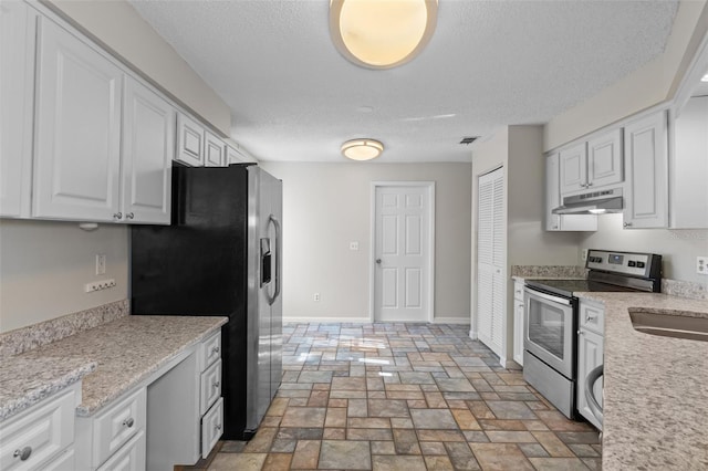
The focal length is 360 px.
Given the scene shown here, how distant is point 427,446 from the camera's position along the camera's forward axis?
226cm

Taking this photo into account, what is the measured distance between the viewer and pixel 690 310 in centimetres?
191

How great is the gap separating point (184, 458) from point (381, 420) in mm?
1291

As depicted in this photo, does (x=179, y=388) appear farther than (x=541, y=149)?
No

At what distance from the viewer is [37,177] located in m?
1.26

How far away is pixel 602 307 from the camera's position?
2.30m

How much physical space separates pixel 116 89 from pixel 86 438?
146 centimetres

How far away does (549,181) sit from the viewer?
3.50m

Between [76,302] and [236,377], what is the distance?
98cm

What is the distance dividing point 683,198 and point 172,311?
3226 millimetres

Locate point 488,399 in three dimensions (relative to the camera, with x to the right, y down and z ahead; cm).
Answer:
(108, 132, 289)

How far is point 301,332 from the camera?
483 cm

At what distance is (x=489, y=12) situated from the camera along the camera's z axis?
70.5 inches

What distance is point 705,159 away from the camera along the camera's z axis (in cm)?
209

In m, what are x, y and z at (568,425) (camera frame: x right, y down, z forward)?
(1.50, 1.33, 2.52)

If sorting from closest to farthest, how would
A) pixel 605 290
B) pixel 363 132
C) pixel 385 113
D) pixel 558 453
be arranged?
pixel 558 453 < pixel 605 290 < pixel 385 113 < pixel 363 132

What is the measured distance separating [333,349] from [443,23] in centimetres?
336

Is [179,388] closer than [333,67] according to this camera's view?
Yes

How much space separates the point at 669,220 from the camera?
2.25 meters

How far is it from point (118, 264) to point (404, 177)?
158 inches

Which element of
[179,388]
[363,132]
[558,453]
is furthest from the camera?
[363,132]

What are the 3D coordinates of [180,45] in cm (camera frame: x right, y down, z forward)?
(-103, -113, 214)

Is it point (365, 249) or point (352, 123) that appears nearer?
point (352, 123)
